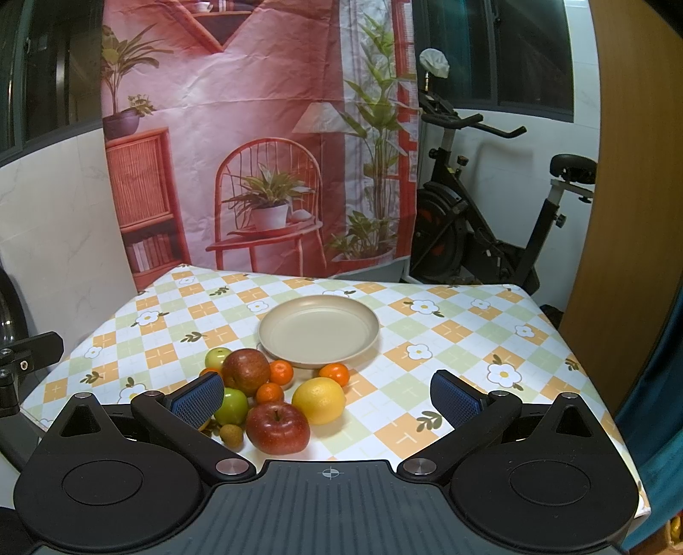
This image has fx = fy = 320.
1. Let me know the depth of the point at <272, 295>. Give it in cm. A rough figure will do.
67
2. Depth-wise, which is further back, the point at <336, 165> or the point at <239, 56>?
point at <336, 165>
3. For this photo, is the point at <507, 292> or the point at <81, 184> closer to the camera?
point at <507, 292>
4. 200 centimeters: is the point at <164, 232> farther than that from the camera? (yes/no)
no
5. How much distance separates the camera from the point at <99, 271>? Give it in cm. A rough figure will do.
111
